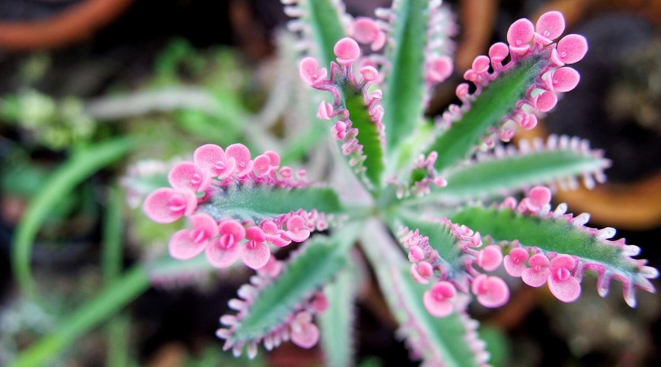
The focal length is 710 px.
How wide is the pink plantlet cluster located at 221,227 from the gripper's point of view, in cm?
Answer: Something like 2.2 cm.
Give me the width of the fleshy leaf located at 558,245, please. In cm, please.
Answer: Around 1.4 cm, I'd say.
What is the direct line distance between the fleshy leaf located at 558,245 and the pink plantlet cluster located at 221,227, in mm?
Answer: About 64 mm.
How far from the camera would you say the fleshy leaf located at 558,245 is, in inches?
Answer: It's roughly 5.4 in from the lens.
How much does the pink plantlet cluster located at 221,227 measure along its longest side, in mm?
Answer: 32 mm.
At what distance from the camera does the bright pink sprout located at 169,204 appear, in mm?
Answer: It's roughly 124 mm from the lens.
